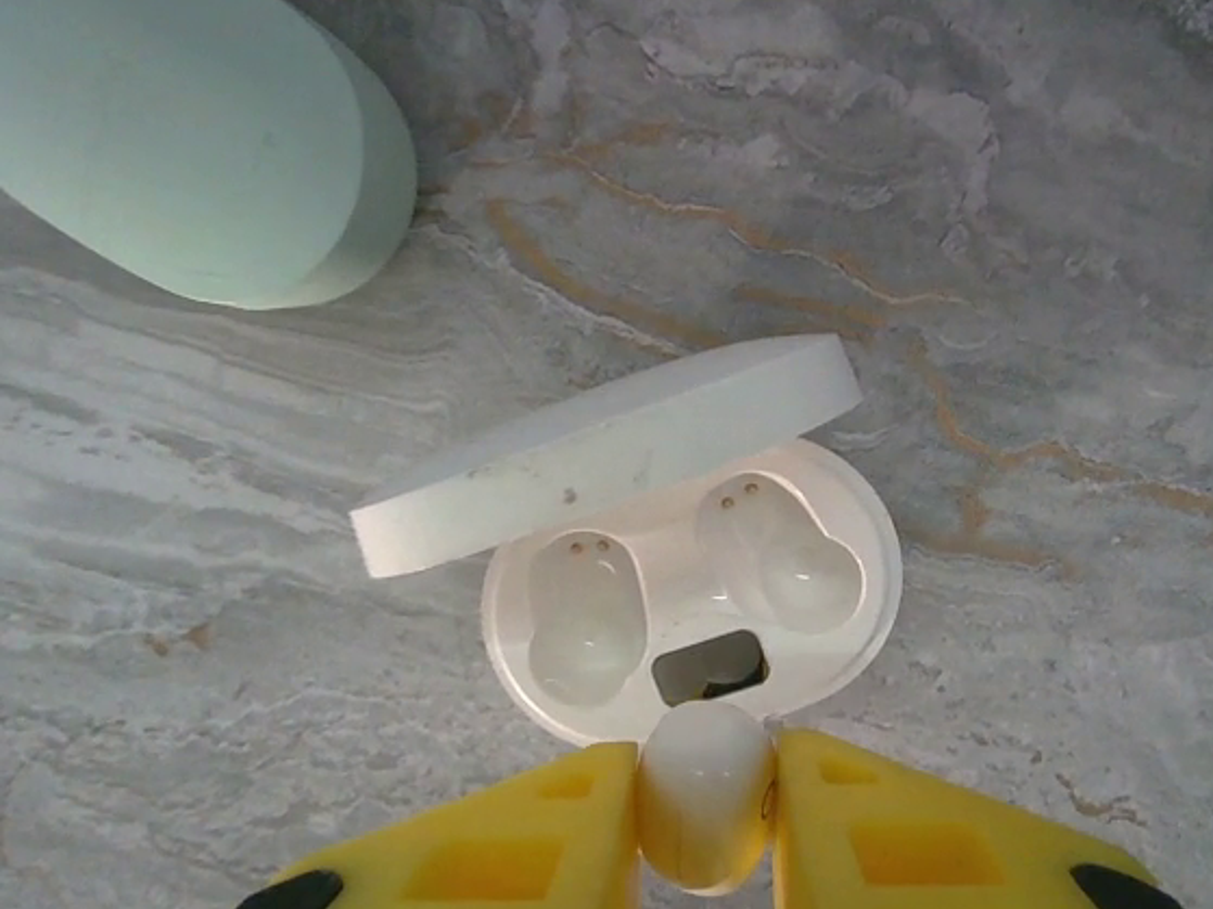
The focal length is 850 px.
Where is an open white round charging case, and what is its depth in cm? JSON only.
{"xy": [717, 575], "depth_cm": 11.9}
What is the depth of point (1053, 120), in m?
0.121
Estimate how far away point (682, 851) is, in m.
0.084
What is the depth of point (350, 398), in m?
0.134
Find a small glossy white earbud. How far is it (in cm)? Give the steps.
Position in the image: (704, 795)
Edge pixels: (700, 889), (709, 701)
Apparent size = sqrt((709 - 700)**2 + (889 - 701)**2) = 188 px
Actual size ~ 1.9 cm
Depth = focal length * actual size / apparent size = 850 * 1.9 / 188 = 8.6 cm
